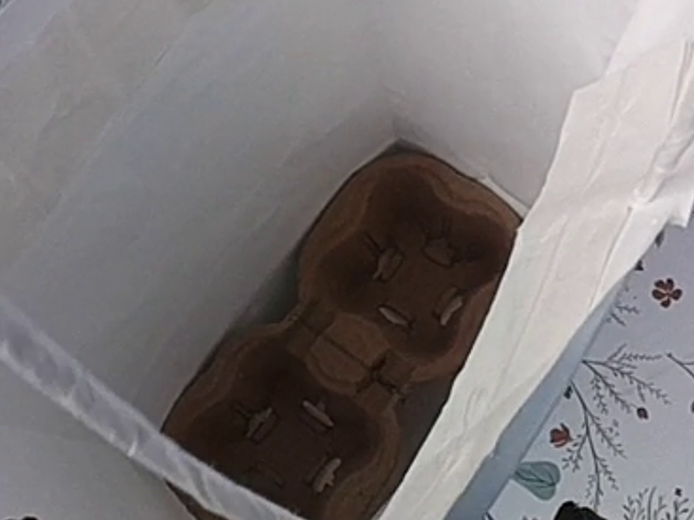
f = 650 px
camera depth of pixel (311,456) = 33.6 centimeters
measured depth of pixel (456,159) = 33.1 centimeters
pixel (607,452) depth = 31.2 centimeters
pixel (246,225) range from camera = 29.1 centimeters
